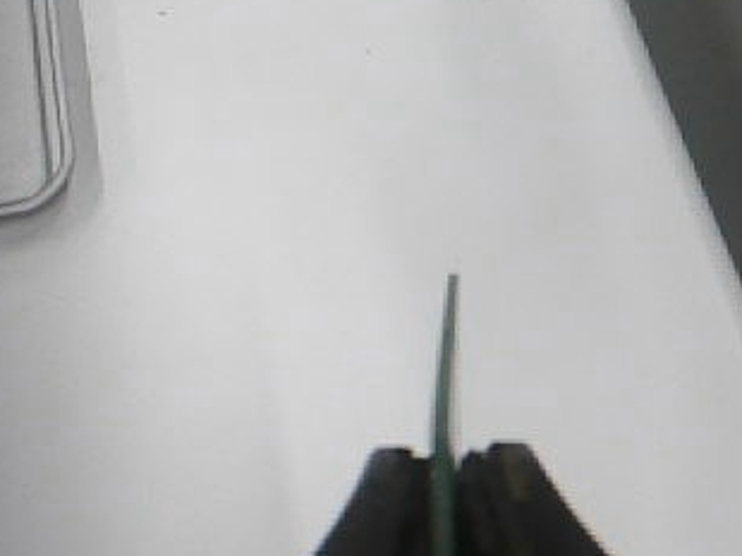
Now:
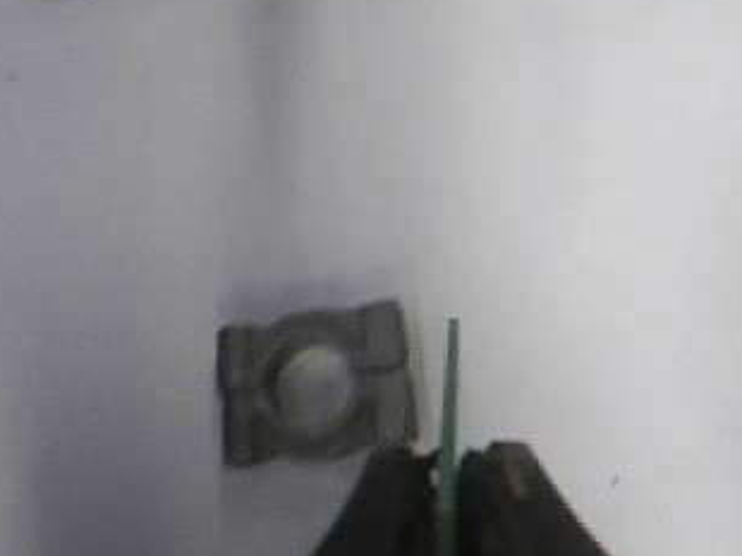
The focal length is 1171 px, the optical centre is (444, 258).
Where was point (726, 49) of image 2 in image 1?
[355, 373]
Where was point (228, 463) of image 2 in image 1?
out of view
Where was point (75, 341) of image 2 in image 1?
out of view
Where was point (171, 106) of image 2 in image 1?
out of view
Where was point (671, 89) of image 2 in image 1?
[299, 419]
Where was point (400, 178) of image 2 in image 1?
[3, 534]
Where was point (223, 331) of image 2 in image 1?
out of view
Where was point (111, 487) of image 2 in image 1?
out of view
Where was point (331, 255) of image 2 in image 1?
out of view
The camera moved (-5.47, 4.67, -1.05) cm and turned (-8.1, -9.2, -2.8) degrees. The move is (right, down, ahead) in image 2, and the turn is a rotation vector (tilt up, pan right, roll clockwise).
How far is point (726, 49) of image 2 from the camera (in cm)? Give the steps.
Same point in image 1: (355, 373)
Lens distortion: small
Corrected for the turn = (355, 373) rotated by (8.1, 9.2, 2.8) degrees = (542, 207)
Parallax in x = 542 - 726 = -184 px
Pixels from centre = 542 - 444 = 98 px
Depth = (focal length * move right - pixels from centre * move ahead) / parallax = (1171 * (-5.47) - 98 * (-1.05)) / (-184) = (-6405.37 - (-102.9)) / (-184) = -6302.47 / (-184) = 34.3 cm
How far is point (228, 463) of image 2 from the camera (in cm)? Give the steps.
Same point in image 1: out of view, so can't triangulate
Estimated depth ~ 31.8 cm
